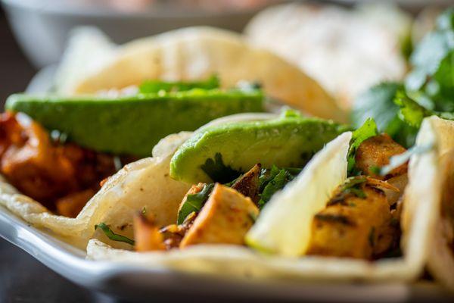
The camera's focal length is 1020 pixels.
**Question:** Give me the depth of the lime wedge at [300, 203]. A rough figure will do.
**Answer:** Around 10 inches.

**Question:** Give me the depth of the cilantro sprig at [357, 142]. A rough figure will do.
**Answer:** Around 12 inches.

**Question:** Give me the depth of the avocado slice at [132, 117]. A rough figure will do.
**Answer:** Around 15 inches.

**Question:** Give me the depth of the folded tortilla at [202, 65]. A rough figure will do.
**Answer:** Around 18 inches.

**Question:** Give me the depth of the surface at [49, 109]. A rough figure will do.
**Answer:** Around 15 inches.

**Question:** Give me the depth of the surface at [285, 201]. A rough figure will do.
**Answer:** Around 10 inches.

